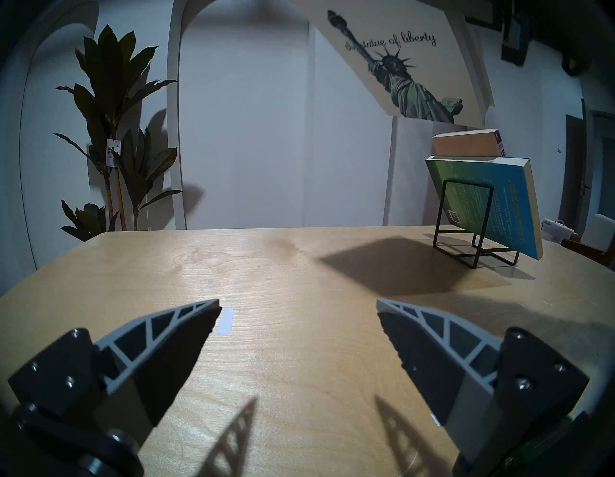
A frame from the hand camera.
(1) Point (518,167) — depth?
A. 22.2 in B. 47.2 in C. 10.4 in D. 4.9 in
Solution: C. 10.4 in
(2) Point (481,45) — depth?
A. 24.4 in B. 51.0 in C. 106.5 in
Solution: B. 51.0 in
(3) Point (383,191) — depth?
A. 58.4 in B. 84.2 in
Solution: A. 58.4 in
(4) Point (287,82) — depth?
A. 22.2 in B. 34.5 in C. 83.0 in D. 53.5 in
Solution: D. 53.5 in
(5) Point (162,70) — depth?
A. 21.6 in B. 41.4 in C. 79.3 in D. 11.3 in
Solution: B. 41.4 in
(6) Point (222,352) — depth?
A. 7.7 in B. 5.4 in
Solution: A. 7.7 in
